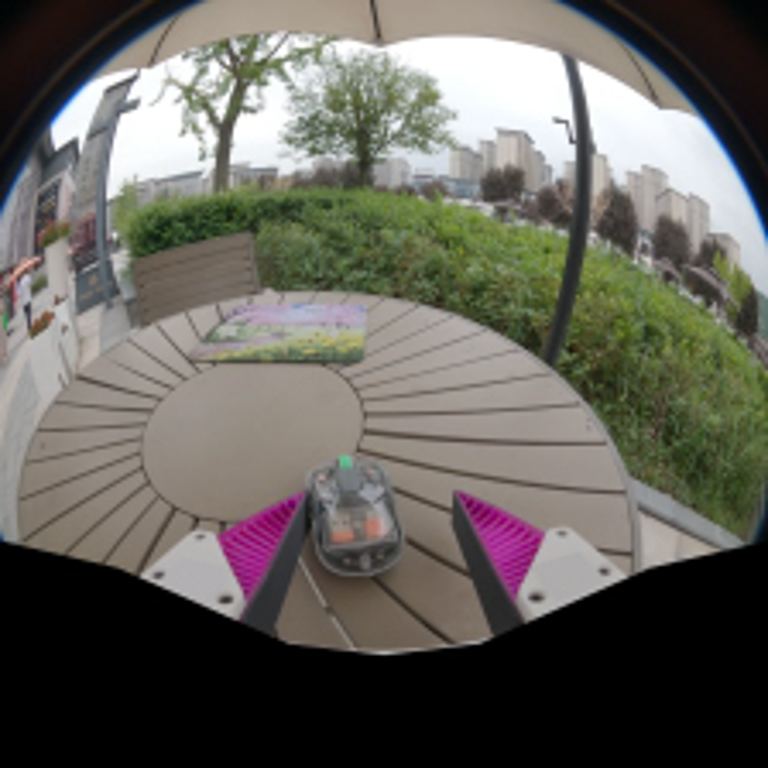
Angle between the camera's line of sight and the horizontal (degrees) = 35°
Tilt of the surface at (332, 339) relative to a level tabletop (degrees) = 1°
